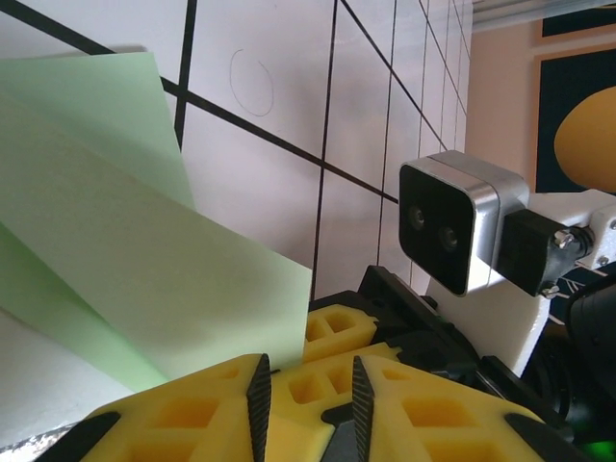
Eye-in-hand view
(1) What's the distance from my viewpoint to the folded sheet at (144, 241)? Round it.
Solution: ~10 centimetres
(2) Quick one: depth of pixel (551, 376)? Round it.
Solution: ~17 centimetres
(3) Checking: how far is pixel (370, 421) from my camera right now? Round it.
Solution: ~8 centimetres
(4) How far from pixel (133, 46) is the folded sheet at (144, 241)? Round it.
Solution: ~6 centimetres
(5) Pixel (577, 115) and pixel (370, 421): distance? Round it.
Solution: ~76 centimetres
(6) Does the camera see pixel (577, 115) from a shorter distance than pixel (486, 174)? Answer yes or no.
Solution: No
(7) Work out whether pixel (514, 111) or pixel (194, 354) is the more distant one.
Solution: Pixel (514, 111)
